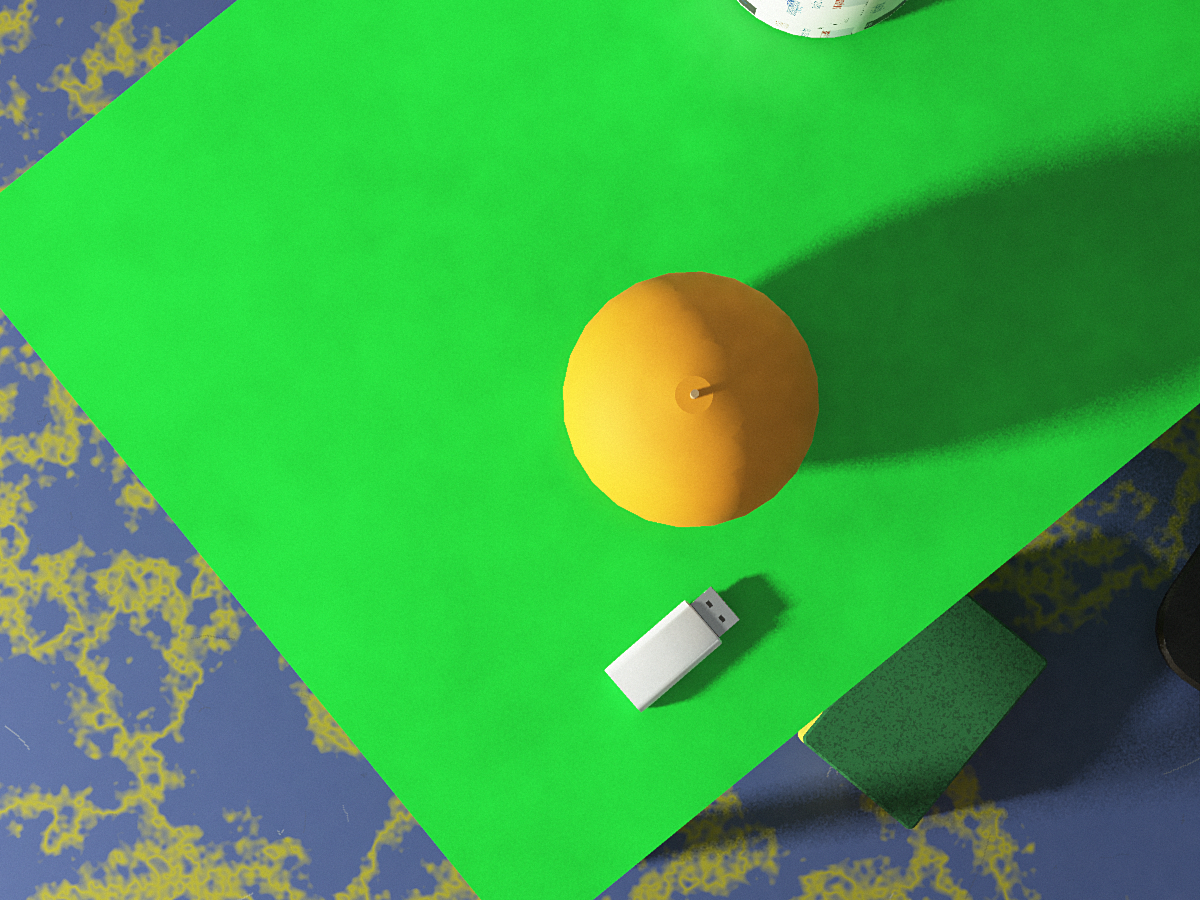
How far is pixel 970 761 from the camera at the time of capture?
52.99 inches

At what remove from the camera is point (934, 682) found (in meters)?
1.310

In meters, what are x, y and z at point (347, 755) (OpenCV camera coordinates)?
(-0.105, 0.127, 1.346)

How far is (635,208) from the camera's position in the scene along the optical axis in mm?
1050

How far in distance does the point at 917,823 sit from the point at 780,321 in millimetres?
374

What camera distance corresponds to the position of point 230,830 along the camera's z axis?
1345 millimetres

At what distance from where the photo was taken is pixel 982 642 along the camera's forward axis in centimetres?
131.0

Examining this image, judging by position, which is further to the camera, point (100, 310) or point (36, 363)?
point (36, 363)

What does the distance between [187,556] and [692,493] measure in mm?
415

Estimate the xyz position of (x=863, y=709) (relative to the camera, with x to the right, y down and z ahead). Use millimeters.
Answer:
(106, 105, 1309)

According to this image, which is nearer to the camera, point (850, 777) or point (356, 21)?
point (356, 21)

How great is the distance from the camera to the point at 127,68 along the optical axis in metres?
1.353

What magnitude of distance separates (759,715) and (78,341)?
251mm

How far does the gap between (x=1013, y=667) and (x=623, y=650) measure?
308mm

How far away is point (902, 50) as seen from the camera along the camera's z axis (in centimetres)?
105.1

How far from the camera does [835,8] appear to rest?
988mm

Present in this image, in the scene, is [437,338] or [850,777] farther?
[850,777]
